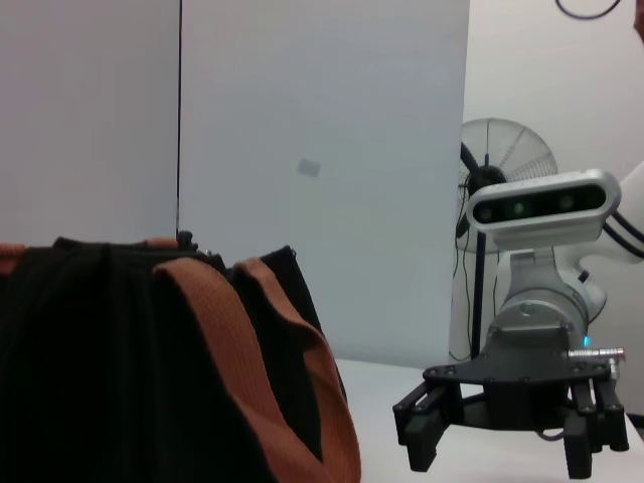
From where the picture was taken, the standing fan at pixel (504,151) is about 1.94 m away.
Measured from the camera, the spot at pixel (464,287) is 2.02 m away.
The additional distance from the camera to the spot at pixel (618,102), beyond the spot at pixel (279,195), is 0.99 m.
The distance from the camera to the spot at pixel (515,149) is 1.94 m.
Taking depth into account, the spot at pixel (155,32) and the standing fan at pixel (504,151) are 1.38 m apart.
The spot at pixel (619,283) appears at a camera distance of 1.91 m.
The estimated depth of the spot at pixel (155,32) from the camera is 0.82 m.
